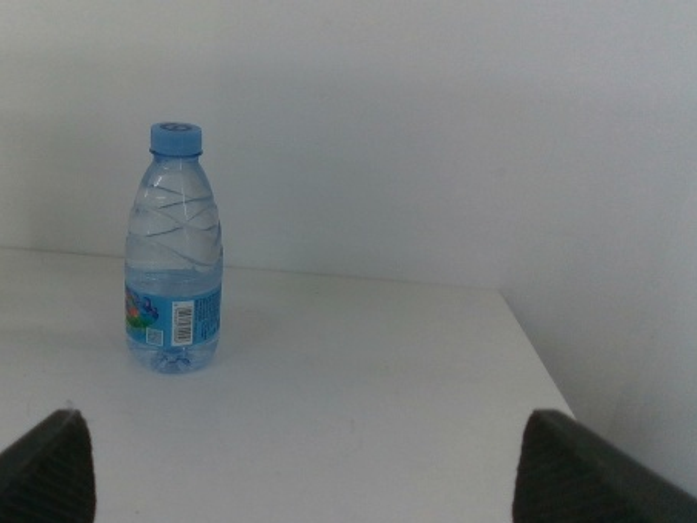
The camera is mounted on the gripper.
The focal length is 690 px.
Prompt: Trimming one side off the image so that the cap at (174, 137) is cut out, which side goes, the left or right?
Response: left

Prompt: Ranked by vertical place in the image, with rank 1 nearest the top edge, which of the cap at (174, 137) or the bottle at (174, 225) has the lower-numbered rank?
Response: the cap

Prompt: Which thirds line would the cap at (174, 137) have to cross the centre of the frame to reach: left or right?
Response: right

